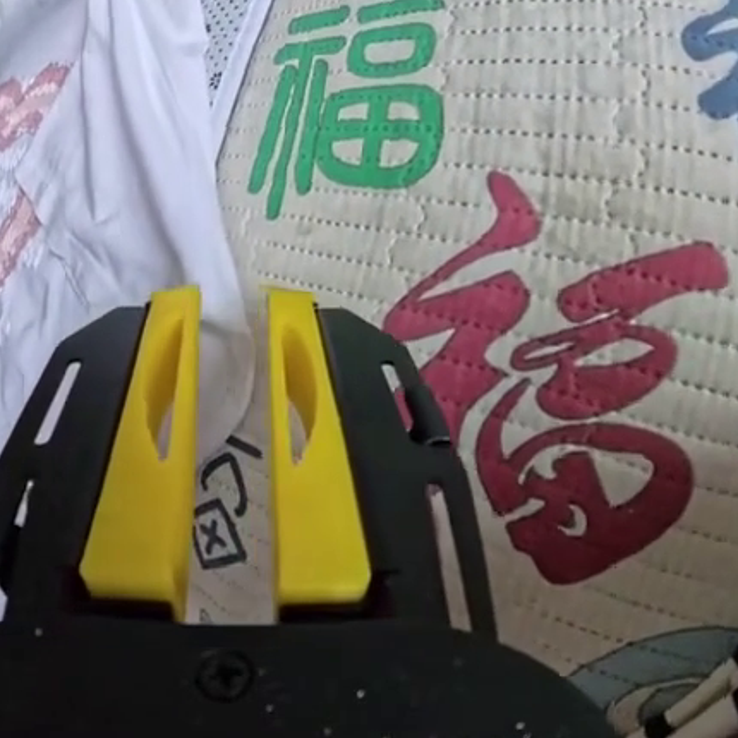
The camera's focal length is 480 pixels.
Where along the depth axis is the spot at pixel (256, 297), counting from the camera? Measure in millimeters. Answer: 252 millimeters
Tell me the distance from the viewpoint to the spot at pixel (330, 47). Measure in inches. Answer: 9.2 inches
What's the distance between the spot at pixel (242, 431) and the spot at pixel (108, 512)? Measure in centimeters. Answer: 18.7 centimeters
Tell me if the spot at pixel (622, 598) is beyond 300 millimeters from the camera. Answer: no
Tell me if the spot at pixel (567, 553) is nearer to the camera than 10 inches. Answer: yes
